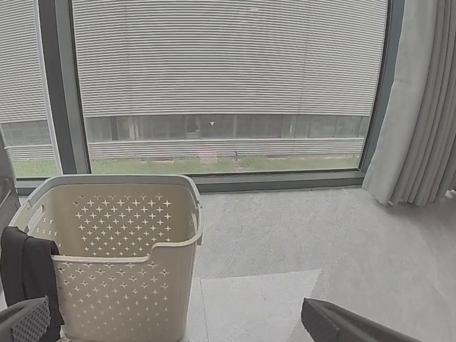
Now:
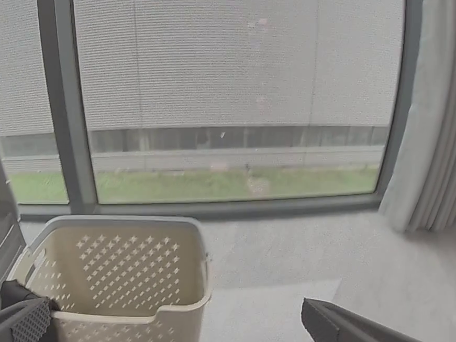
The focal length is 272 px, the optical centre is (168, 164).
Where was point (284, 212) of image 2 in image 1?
[271, 187]
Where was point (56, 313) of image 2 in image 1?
[56, 257]
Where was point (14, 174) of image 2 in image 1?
[9, 150]
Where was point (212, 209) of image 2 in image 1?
[202, 181]
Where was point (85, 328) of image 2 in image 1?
[82, 272]
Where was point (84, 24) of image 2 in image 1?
[80, 3]
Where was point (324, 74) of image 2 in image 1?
[309, 55]
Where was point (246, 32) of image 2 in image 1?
[235, 13]
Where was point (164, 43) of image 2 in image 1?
[157, 22]
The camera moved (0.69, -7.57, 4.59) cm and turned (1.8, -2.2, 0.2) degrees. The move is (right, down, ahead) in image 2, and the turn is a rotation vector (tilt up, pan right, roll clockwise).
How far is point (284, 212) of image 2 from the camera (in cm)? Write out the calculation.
In image 1: (271, 187)
Lens distortion: too large to triangulate
Estimated depth ≈ 119.1 cm
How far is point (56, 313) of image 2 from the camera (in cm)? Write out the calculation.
In image 1: (56, 257)
Lens distortion: too large to triangulate
Estimated depth ≈ 41.1 cm
